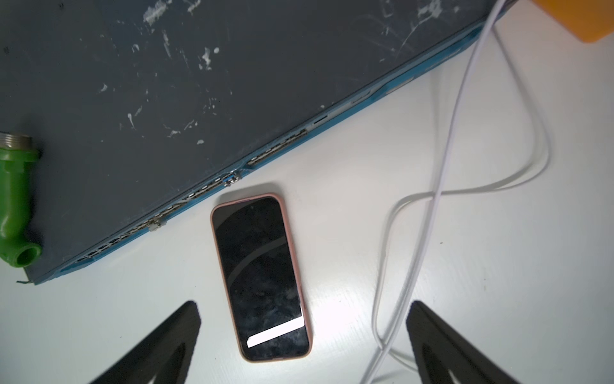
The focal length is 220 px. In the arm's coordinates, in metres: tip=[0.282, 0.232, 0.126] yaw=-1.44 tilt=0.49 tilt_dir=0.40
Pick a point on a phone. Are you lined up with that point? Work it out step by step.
Phone: at (259, 264)
Where the gripper would land: (320, 245)
Gap right in the picture ≈ -0.059 m
Gap up in the picture ≈ -0.017 m
Picture right, in the arm's axes = (cos(yaw), sin(yaw)) = (cos(-1.44), sin(-1.44)) = (0.130, -0.991)
Picture up, in the arm's axes = (-sin(yaw), cos(yaw)) = (0.991, 0.130)
Move = gap right * picture right + gap up * picture up = -0.059 * (0.130, -0.991) + (-0.017) * (0.991, 0.130) = (-0.025, 0.056) m
New position = tip + move = (0.282, 0.232) + (-0.025, 0.056) = (0.257, 0.288) m
Length of the move = sqrt((-0.025)^2 + 0.056^2) = 0.061 m
Lined up (within 0.02 m)? 0.061 >= 0.02, so no
